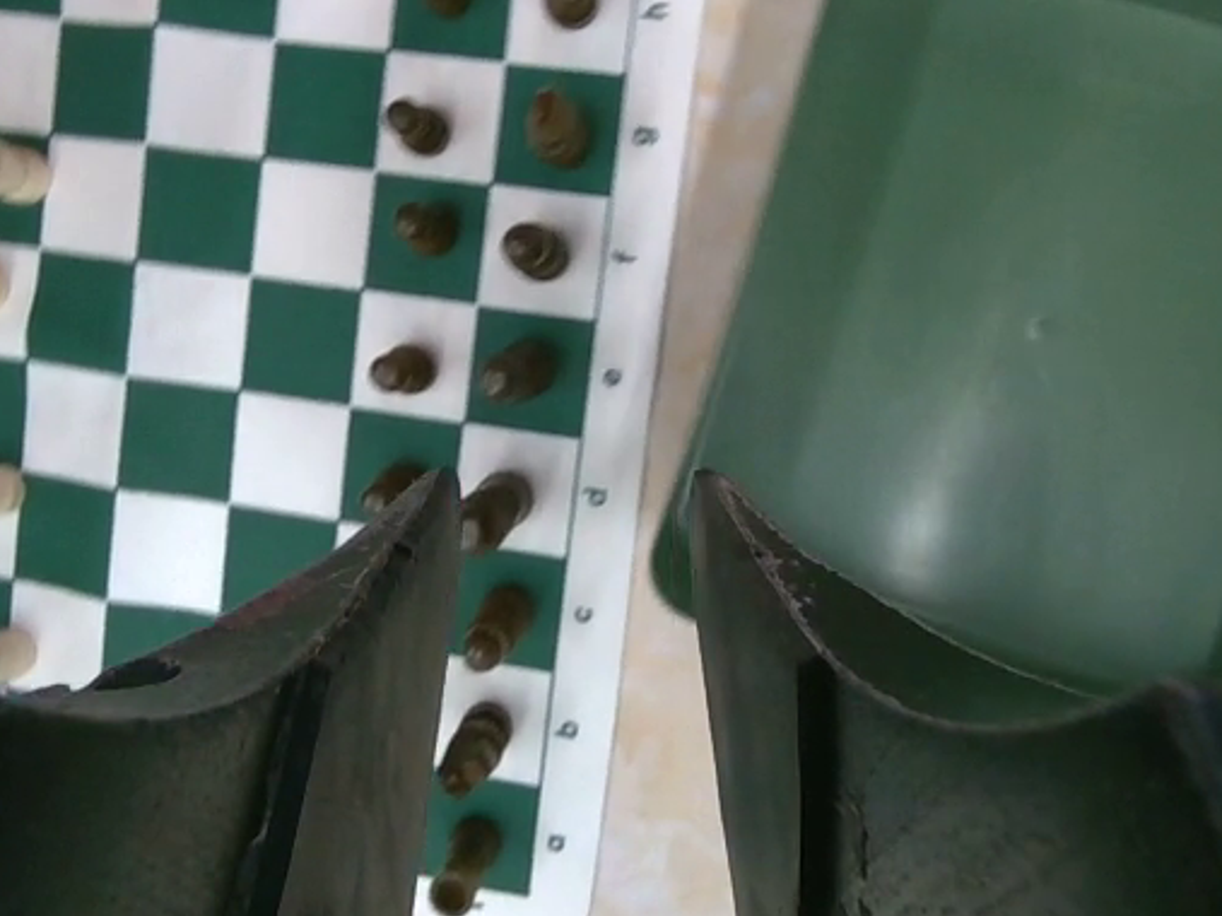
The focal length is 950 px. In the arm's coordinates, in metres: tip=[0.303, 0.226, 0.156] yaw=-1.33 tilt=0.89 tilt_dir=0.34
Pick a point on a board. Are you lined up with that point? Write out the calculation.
Board: pixel (179, 18)
Going straight down, the gripper lands at: (636, 435)
Error right in the image ≈ -0.144 m
Error up in the image ≈ 0.130 m
Image right, in the arm's axes = (cos(yaw), sin(yaw)) = (cos(-1.33), sin(-1.33)) = (0.238, -0.971)
Image up, in the arm's axes = (-sin(yaw), cos(yaw)) = (0.971, 0.238)
Move = error right · image right + error up · image up = -0.144 · (0.238, -0.971) + 0.130 · (0.971, 0.238) = (0.092, 0.171) m
Target = tip + move = (0.303, 0.226) + (0.092, 0.171) = (0.395, 0.397) m
Length of the move = √(0.092² + 0.171²) = 0.194 m
Lined up (within 0.02 m)? 0.194 ≥ 0.02, so no
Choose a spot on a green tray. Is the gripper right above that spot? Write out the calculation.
Green tray: pixel (1047, 370)
Going straight down, the gripper lands at: (636, 435)
Error right in the image ≈ 0.120 m
Error up in the image ≈ 0.020 m
Image right, in the arm's axes = (cos(yaw), sin(yaw)) = (cos(-1.33), sin(-1.33)) = (0.238, -0.971)
Image up, in the arm's axes = (-sin(yaw), cos(yaw)) = (0.971, 0.238)
Move = error right · image right + error up · image up = 0.120 · (0.238, -0.971) + 0.020 · (0.971, 0.238) = (0.048, -0.112) m
Target = tip + move = (0.303, 0.226) + (0.048, -0.112) = (0.351, 0.114) m
Length of the move = √(0.048² + (-0.112)²) = 0.122 m
Lined up (within 0.02 m)? 0.122 ≥ 0.02, so no
